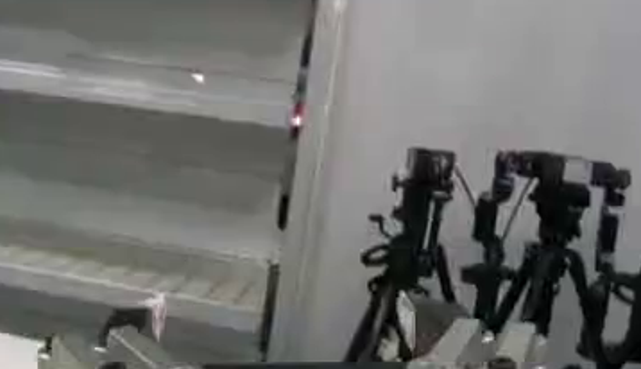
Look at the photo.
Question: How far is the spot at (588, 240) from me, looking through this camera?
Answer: 1.35 m.

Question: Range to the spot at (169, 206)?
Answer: 1.41 m.

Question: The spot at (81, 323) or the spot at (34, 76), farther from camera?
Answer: The spot at (81, 323).

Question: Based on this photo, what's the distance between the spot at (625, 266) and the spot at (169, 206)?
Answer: 1.15 m.

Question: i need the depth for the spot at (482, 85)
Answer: 1.54 m.

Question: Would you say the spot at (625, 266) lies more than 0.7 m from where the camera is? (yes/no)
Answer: Yes.

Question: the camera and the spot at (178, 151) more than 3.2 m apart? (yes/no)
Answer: No.

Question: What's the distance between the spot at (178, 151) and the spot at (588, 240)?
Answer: 0.96 m.

